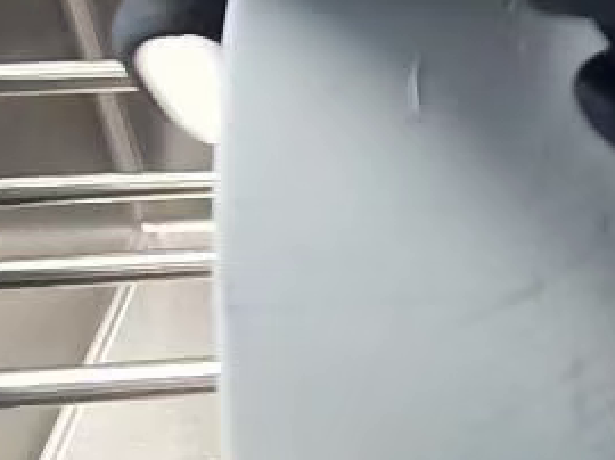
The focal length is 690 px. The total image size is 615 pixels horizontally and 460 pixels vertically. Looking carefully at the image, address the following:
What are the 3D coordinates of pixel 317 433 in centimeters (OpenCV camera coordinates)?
(0.2, 2.2, 8.1)

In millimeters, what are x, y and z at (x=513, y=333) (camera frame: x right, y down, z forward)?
(23, 12, 77)

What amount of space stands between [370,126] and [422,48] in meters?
0.01

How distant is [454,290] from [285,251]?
19 millimetres

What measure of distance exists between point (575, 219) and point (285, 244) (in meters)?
0.03

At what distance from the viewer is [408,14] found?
0.08 metres

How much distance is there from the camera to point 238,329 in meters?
0.08

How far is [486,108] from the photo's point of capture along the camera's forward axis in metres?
0.08

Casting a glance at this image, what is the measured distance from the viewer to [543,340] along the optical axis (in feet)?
0.25

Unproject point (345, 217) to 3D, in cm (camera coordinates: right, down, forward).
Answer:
(0.4, -0.2, 7.9)

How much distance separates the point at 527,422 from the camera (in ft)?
0.26

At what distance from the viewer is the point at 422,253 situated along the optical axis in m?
0.08

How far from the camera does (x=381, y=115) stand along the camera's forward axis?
0.260 feet

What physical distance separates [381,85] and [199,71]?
2.17 inches

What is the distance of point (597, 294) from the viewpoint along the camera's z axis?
0.07m

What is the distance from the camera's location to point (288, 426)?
81 mm

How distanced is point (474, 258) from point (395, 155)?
0.049 ft
